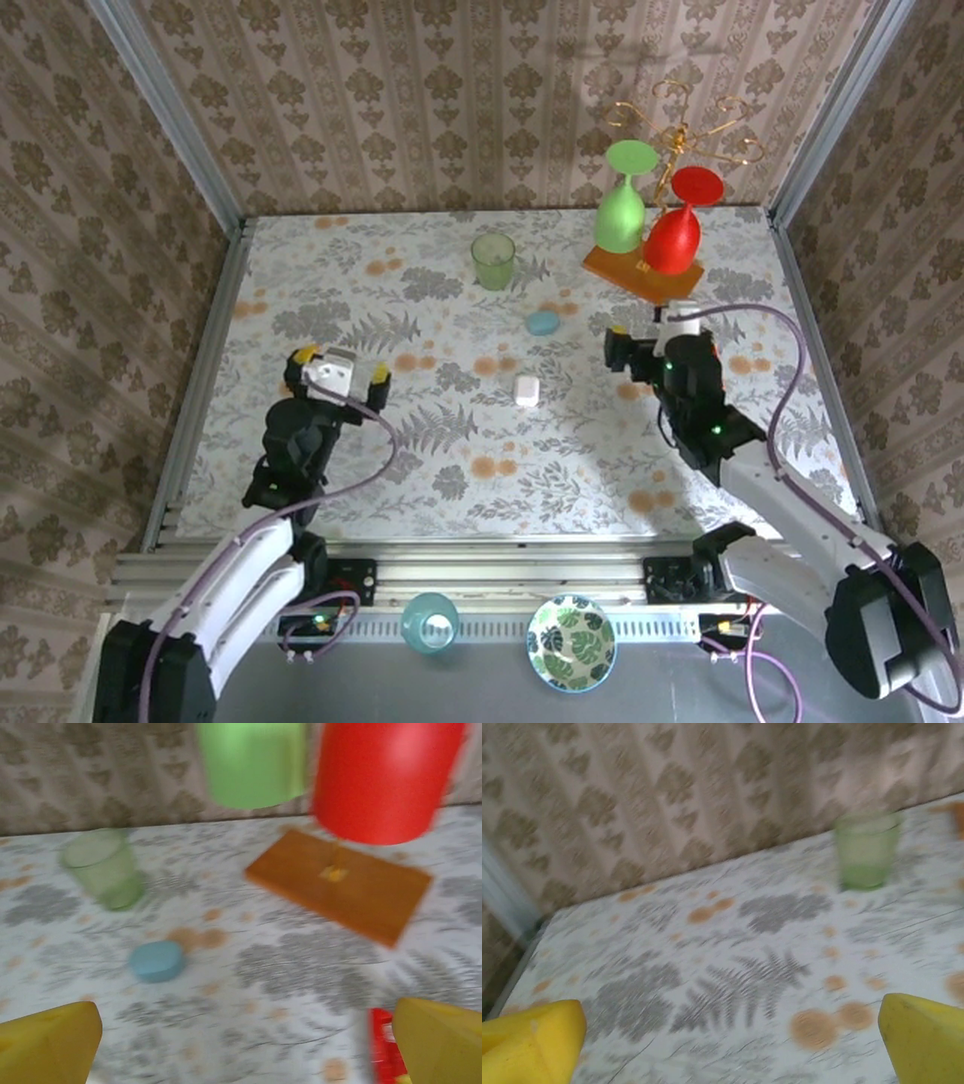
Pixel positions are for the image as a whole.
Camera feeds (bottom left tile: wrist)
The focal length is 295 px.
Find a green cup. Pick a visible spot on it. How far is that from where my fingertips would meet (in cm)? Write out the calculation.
Where the fingertips would meet: pixel (246, 1015), depth ≈ 9.3 cm
Green cup: pixel (103, 868), depth ≈ 34.4 cm
Forward = object depth - fingertip depth = 34.4 - 9.3 = 25.1 cm
Right of the fingertips ≈ -16.6 cm
Down from the fingertips ≈ -7.7 cm
Distance = sqrt(forward^2 + right^2 + down^2) = sqrt(25.1^2 + (-16.6)^2 + (-7.7)^2) = 31.1 cm
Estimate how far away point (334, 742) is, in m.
0.165
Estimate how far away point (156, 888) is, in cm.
43.4
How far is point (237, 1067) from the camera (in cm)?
25.6
